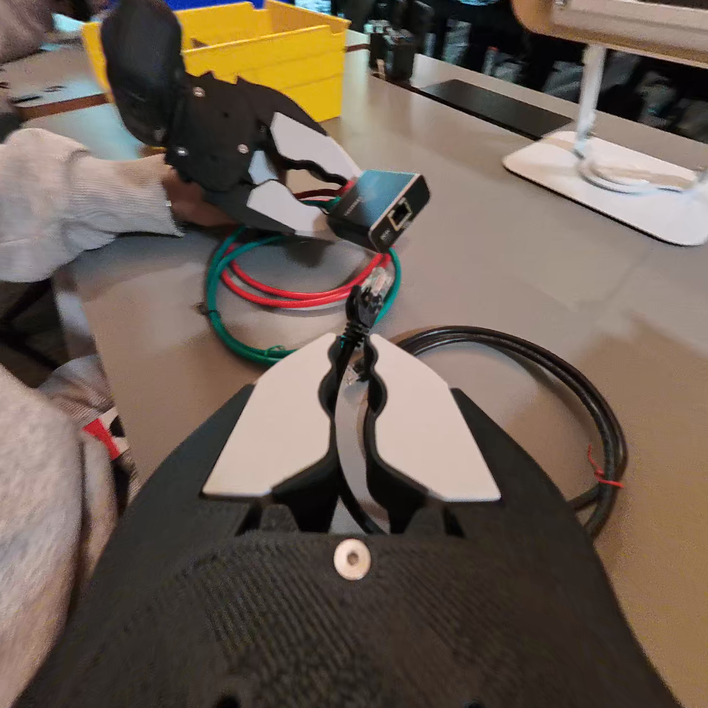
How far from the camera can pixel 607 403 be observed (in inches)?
7.37

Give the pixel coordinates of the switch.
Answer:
(377, 205)

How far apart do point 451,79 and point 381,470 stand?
772 mm

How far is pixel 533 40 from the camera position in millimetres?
1320

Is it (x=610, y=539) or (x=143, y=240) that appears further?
(x=143, y=240)

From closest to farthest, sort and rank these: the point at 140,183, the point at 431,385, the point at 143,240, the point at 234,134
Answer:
the point at 431,385, the point at 234,134, the point at 140,183, the point at 143,240

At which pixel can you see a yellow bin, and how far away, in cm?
[268, 49], 35.5 cm

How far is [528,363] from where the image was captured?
220 millimetres

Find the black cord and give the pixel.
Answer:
[360,310]

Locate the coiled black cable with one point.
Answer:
(577,384)

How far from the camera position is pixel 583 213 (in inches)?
12.74

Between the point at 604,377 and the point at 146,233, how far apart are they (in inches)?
16.99

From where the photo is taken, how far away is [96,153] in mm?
407

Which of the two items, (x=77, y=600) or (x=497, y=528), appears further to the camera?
(x=77, y=600)

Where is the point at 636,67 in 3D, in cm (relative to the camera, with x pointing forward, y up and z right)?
(132.7, 128.0, 126.2)

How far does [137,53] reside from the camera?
5.30 inches

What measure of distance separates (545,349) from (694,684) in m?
0.168

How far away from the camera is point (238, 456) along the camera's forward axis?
72 millimetres

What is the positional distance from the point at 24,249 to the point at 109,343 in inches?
4.98

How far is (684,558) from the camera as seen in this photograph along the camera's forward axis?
153mm

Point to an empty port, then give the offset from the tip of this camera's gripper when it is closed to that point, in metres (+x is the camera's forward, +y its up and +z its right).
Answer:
(400, 216), offset (0.046, 0.082, 0.030)

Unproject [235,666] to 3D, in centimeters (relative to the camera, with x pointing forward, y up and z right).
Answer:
(4.0, -4.2, -1.6)
